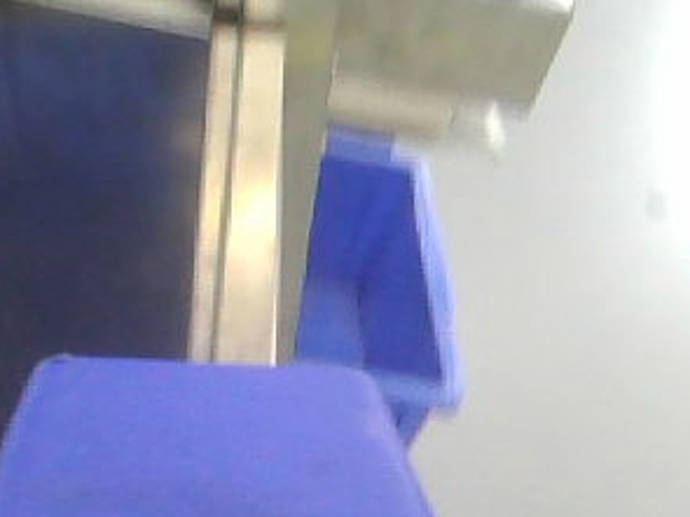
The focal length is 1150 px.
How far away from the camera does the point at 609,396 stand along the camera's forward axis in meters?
1.55

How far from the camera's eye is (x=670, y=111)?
212.4 cm

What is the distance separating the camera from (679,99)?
216.0 centimetres

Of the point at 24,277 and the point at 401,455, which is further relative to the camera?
the point at 24,277

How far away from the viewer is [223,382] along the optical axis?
0.12m

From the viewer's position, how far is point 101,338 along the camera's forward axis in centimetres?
41.6

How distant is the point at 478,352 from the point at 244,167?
1085mm

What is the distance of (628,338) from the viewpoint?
5.402 ft

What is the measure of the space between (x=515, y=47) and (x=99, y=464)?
0.59 metres

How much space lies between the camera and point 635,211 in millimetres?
1883

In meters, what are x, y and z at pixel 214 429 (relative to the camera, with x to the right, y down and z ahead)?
(-0.012, 0.016, 0.107)

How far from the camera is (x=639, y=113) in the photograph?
6.912 ft

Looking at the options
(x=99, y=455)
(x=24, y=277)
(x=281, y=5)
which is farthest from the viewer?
(x=281, y=5)

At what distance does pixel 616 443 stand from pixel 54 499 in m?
1.46

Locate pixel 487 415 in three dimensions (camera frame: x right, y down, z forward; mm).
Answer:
(175, 196, 1477)

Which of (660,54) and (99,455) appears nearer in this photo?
(99,455)

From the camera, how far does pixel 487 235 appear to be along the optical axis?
1791mm

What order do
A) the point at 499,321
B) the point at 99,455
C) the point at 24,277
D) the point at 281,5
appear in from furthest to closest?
the point at 499,321
the point at 281,5
the point at 24,277
the point at 99,455

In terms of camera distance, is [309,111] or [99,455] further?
[309,111]

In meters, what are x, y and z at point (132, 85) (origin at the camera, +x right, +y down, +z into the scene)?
(-0.102, -0.084, 0.555)

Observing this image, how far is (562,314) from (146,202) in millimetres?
1245

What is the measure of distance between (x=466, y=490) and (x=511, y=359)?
9.83 inches

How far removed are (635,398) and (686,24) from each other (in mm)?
1063
